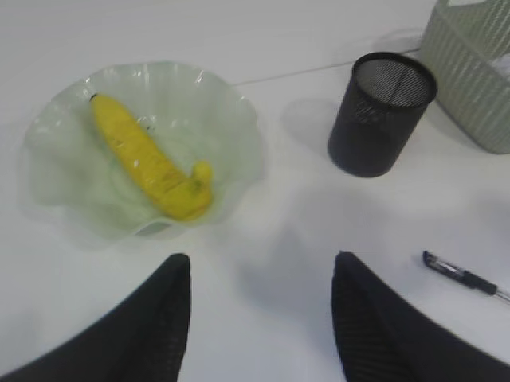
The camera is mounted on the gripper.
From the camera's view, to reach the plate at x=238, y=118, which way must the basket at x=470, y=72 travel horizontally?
left
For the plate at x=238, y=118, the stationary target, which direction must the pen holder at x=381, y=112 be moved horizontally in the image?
left
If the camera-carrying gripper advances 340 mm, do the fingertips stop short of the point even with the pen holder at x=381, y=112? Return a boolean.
false
